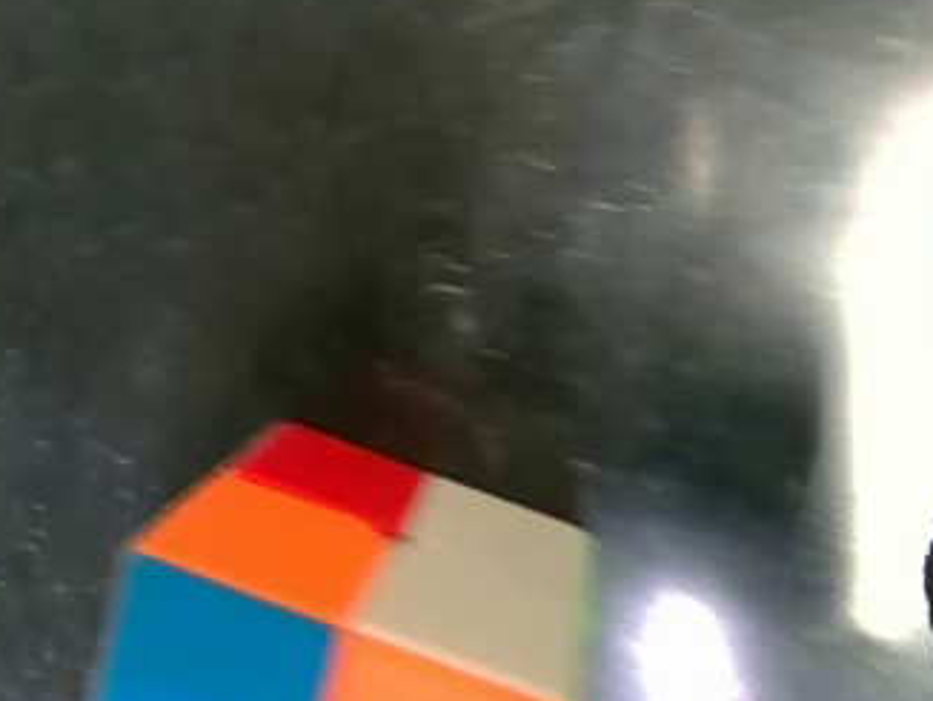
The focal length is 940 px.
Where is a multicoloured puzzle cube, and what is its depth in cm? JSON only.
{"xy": [356, 599], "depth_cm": 10.6}
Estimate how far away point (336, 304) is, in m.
0.147
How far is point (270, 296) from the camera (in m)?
0.150
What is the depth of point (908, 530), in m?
0.129
